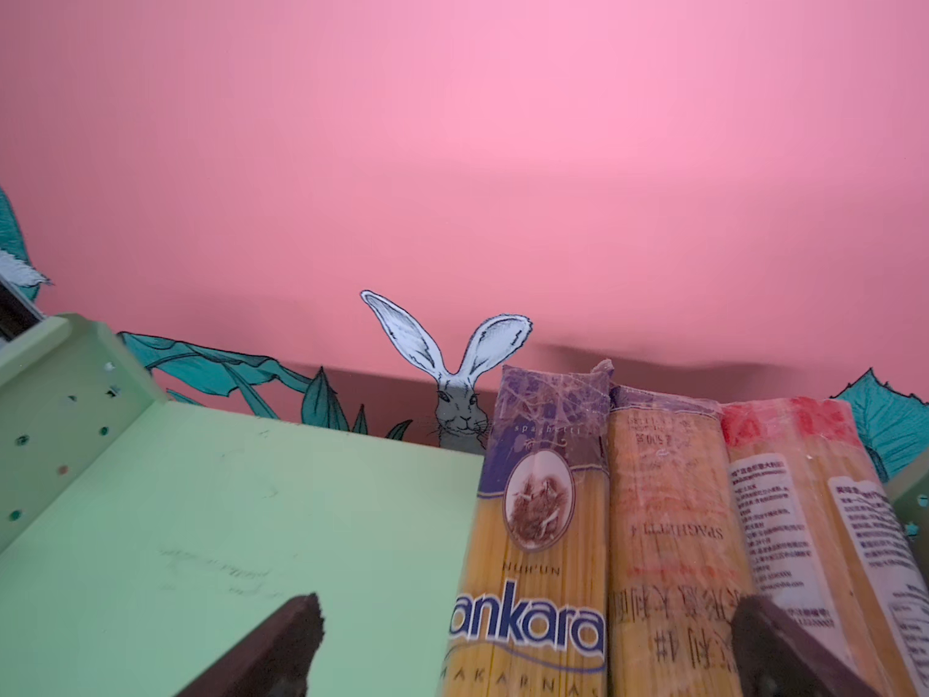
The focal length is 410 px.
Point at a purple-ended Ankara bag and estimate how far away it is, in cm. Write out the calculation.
Pixel: (533, 554)
Endpoints: (468, 550), (607, 552)
Apparent size = sqrt((607 - 468)^2 + (552 - 550)^2) = 139 px
Physical size ≈ 7.0 cm
Depth = focal length * physical size / apparent size = 410 * 7.0 / 139 = 20.6 cm
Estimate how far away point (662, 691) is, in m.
0.165
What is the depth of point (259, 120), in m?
0.311
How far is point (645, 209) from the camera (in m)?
0.300
